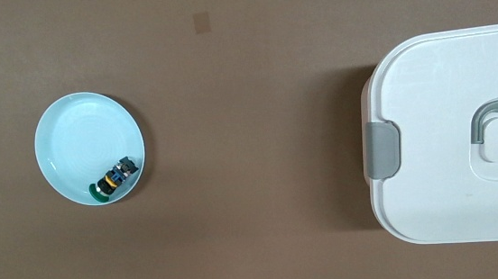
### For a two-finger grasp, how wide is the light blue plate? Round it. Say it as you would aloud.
Seven inches

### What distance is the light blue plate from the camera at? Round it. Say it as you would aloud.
Twenty-three inches

